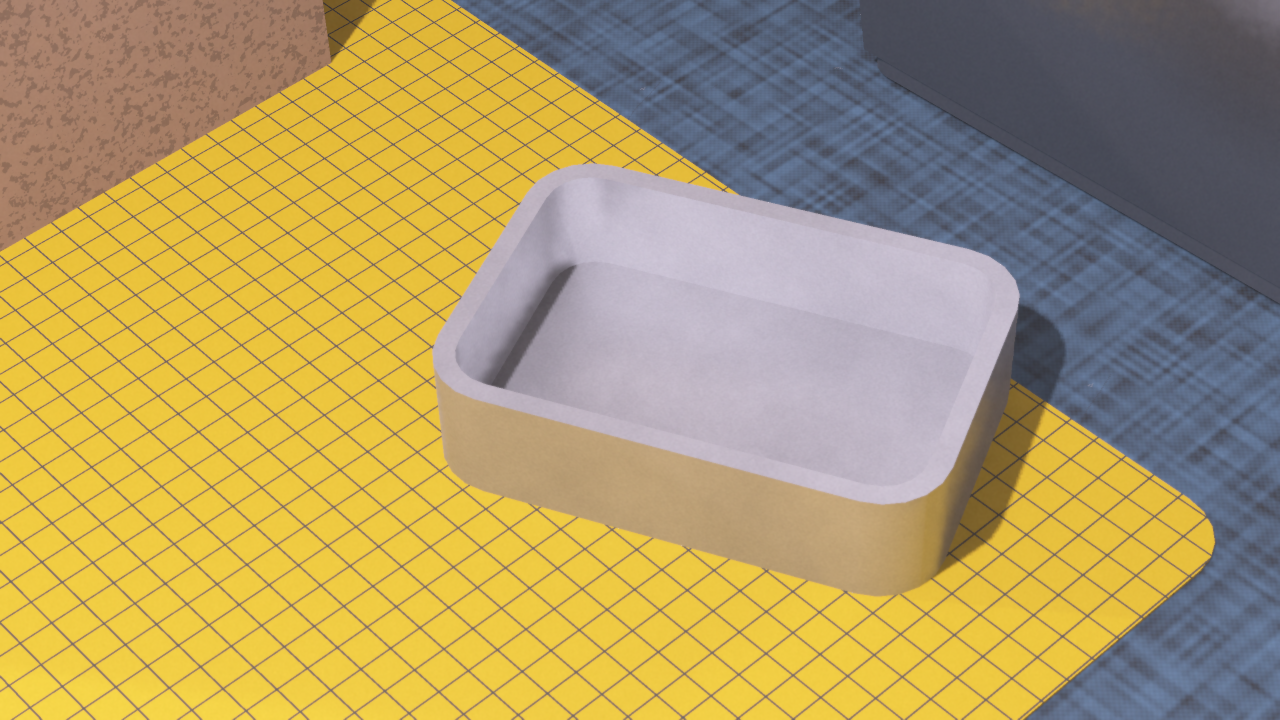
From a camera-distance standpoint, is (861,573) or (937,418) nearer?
(861,573)

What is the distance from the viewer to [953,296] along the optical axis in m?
0.68

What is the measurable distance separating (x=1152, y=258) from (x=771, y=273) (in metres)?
0.11

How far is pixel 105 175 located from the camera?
0.75 m

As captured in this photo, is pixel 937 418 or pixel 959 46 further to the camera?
pixel 959 46

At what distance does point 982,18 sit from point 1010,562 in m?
0.17

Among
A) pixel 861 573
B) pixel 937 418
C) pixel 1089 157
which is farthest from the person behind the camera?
pixel 1089 157

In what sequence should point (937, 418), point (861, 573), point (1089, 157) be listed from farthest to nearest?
1. point (1089, 157)
2. point (937, 418)
3. point (861, 573)

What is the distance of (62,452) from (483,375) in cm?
11.2

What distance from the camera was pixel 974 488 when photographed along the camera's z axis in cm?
66.2

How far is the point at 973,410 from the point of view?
2.080 feet

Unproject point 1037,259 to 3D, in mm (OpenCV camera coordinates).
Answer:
(111, -28, 723)

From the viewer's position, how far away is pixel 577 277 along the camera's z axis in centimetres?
71.7

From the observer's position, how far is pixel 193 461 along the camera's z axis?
0.68m

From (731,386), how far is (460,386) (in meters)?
0.08

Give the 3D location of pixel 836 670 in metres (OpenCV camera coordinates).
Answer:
(0.047, 0.075, 0.621)

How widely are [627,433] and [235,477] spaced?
0.361ft

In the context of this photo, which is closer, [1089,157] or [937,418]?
[937,418]

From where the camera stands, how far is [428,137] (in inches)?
30.17

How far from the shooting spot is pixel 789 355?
693mm

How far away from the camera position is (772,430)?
0.67 meters

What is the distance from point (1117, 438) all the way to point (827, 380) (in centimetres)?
7.7

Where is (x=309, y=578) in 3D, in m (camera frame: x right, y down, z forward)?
(-0.083, 0.055, 0.646)
